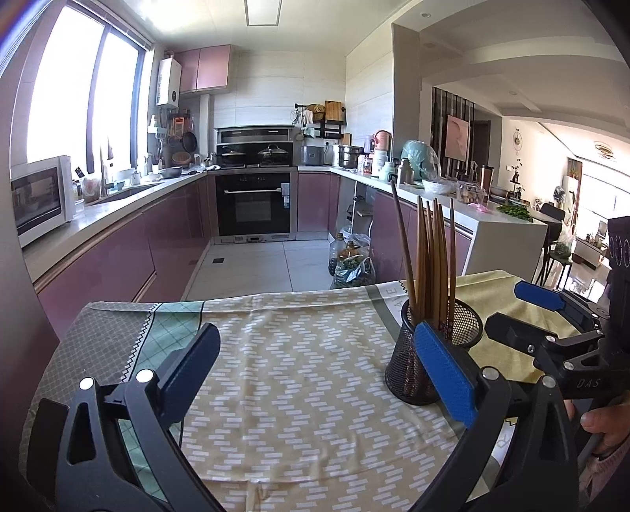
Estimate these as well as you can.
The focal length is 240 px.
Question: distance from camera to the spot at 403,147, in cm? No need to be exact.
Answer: 166 centimeters

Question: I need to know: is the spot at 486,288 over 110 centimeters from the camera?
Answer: no

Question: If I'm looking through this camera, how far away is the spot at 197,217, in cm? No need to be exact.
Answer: 201 centimeters

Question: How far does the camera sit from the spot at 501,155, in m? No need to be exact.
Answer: 3.35 meters

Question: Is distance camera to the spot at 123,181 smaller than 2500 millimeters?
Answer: yes

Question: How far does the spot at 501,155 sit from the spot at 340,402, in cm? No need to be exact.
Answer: 514 centimeters

